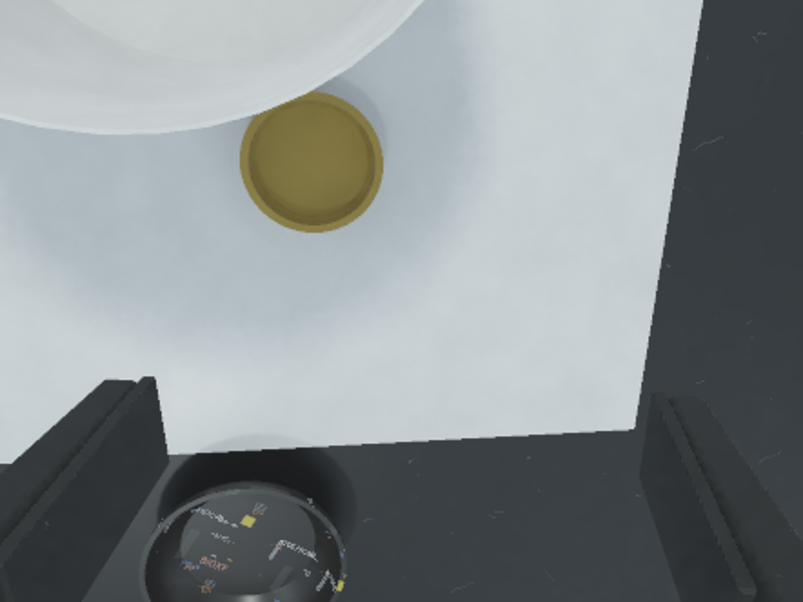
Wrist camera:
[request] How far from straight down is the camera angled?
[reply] roughly 22 deg
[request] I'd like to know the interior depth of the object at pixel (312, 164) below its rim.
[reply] roughly 0.01 metres
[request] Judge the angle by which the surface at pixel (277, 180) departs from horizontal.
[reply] roughly 0 deg
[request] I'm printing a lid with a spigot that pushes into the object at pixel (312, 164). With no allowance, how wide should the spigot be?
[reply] roughly 0.07 metres
